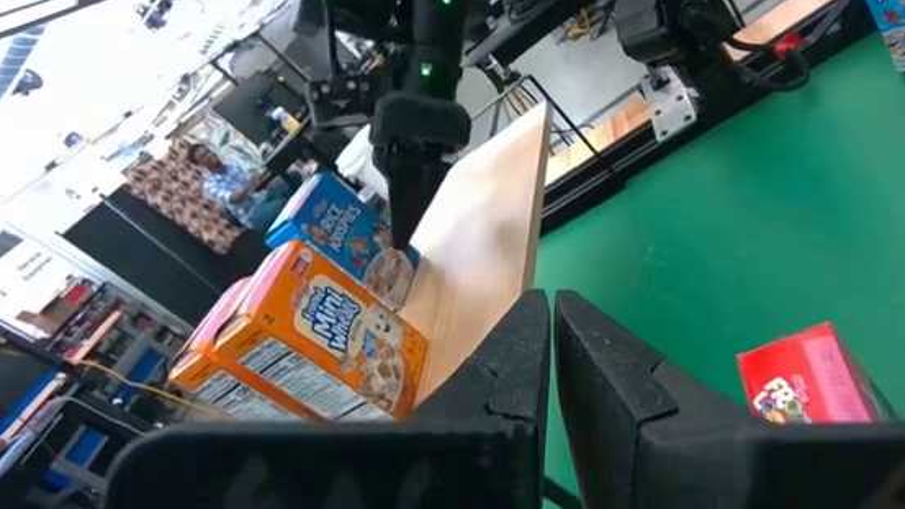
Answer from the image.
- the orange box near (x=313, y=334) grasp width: 80 millimeters
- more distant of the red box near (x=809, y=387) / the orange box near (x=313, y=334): the orange box
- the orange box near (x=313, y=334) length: 124 millimeters
